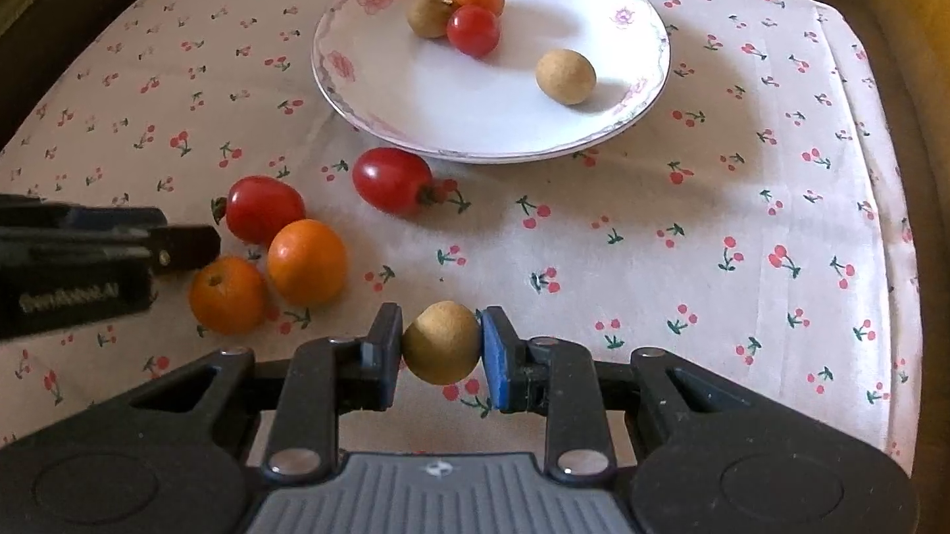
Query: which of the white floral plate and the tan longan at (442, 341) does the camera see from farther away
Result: The white floral plate.
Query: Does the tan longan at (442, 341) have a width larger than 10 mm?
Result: Yes.
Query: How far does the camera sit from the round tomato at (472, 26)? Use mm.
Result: 248 mm.
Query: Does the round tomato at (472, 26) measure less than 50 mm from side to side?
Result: Yes.
